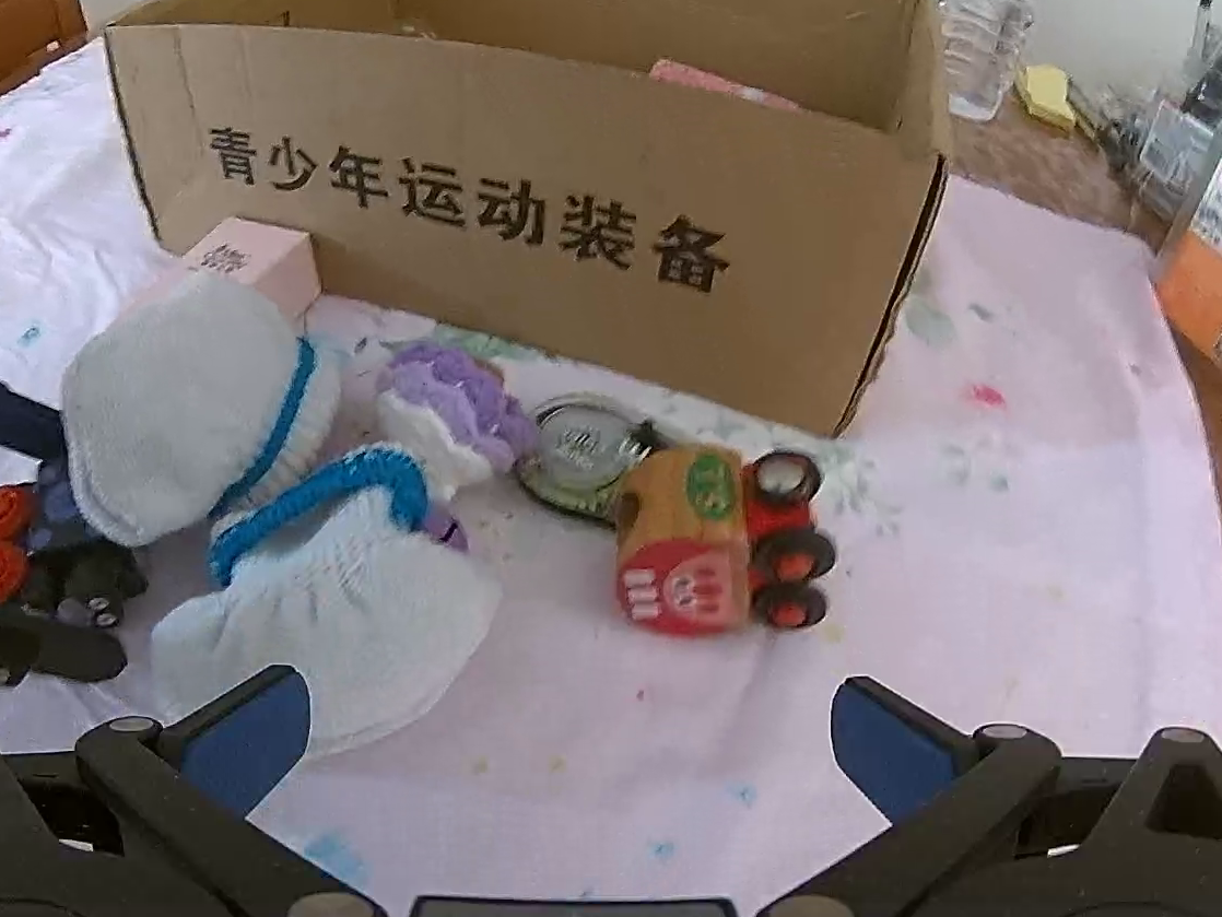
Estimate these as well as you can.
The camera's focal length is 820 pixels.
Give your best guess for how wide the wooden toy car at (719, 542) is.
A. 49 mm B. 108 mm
A
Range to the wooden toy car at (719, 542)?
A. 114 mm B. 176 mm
B
